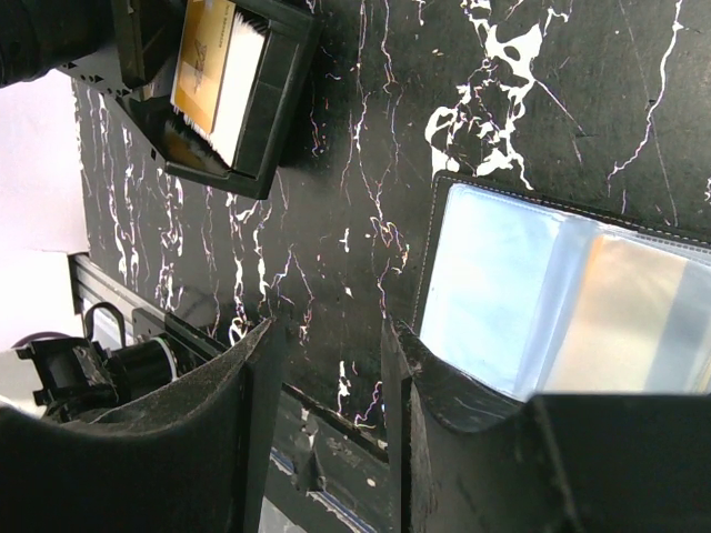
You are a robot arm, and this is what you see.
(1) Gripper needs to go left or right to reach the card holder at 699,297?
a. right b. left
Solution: a
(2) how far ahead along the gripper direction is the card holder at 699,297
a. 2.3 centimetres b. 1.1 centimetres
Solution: a
